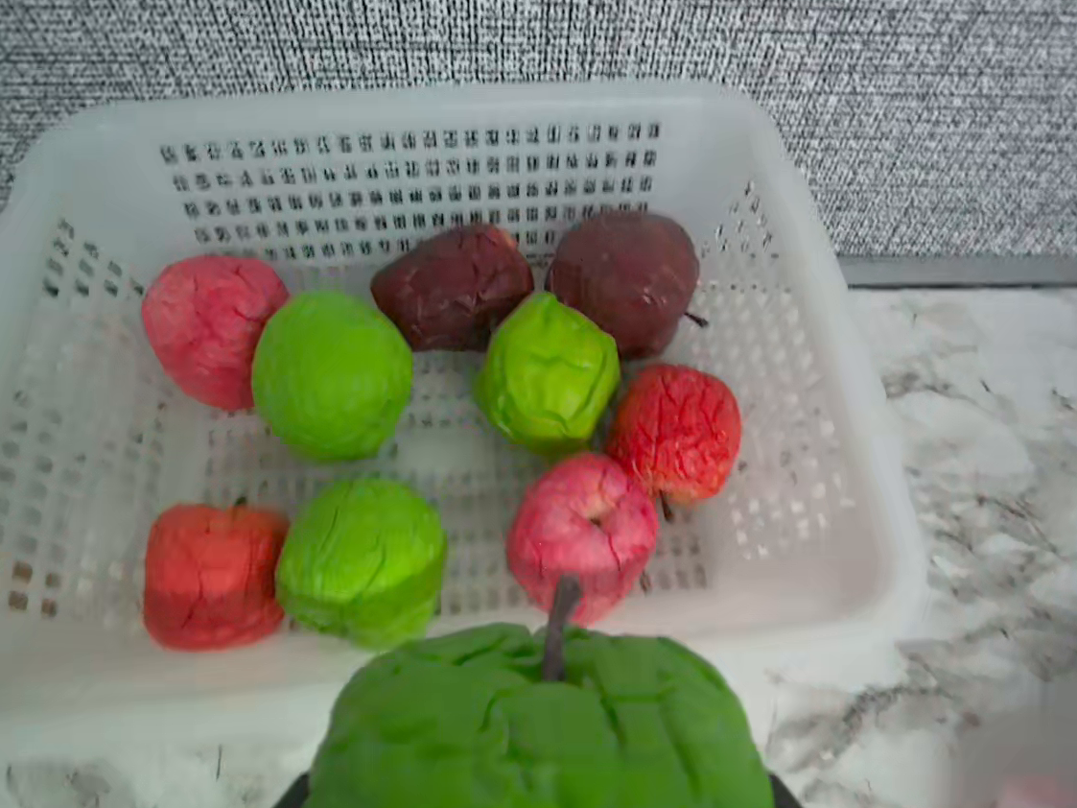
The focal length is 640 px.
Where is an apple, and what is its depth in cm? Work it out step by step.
Location: (582, 531)
Endpoints: (525, 591), (637, 484)
Span in pixels = sqrt((637 - 525)**2 + (591 - 484)**2) = 155 px
Real span ~ 6.2 cm
Depth = focal length * real span / span in pixels = 640 * 6.2 / 155 = 25.6 cm
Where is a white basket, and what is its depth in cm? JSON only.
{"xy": [71, 442], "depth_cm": 27.1}
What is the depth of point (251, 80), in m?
0.33
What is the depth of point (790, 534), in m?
0.28
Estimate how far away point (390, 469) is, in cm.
33.6
